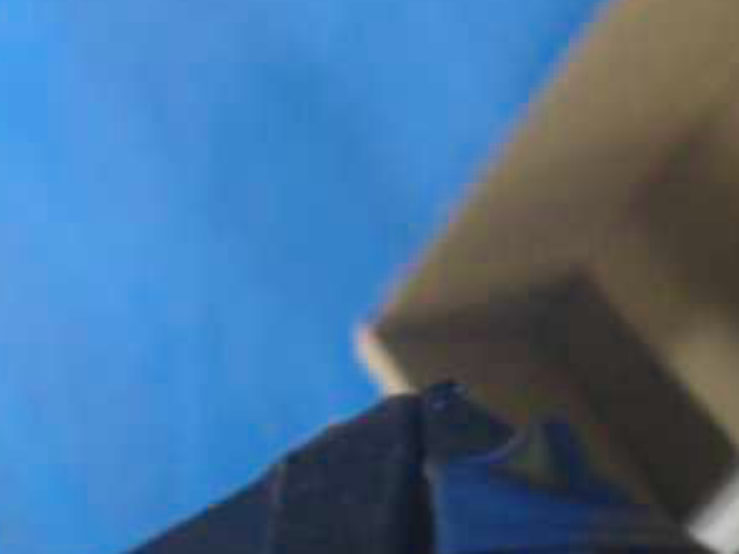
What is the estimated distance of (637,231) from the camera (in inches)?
16.66

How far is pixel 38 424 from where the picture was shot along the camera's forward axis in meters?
0.577

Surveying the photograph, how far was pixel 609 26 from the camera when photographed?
357 mm

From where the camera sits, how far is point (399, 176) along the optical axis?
1.567 feet

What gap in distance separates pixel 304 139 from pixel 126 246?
8.5cm

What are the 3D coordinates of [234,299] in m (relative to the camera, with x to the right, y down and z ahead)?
(-0.043, 0.007, 0.518)

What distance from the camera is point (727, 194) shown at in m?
0.407

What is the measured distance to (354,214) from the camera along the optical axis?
48.8 cm

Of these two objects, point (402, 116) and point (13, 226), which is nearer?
point (402, 116)

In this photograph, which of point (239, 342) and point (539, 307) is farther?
point (239, 342)

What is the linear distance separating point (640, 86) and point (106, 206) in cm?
23.4

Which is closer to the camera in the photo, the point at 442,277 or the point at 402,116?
the point at 442,277

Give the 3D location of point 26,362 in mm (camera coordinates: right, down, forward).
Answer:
(-123, 31, 583)

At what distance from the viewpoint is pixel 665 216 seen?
418 millimetres

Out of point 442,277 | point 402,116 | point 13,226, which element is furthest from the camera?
point 13,226

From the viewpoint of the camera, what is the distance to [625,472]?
0.413 metres

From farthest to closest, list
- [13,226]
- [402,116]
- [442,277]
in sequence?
[13,226]
[402,116]
[442,277]

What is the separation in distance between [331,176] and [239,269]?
47 millimetres

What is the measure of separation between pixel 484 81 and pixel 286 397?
0.381 feet

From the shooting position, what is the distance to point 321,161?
1.631ft

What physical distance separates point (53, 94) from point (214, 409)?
0.135 metres

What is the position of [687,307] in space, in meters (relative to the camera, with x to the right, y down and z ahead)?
(0.080, 0.008, 0.413)
